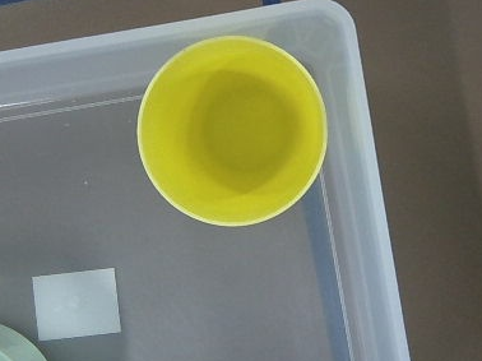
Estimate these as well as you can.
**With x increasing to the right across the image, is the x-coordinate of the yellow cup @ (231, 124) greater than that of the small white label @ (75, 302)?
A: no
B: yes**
B: yes

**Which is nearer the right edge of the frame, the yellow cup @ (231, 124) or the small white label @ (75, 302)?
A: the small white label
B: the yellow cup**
B: the yellow cup

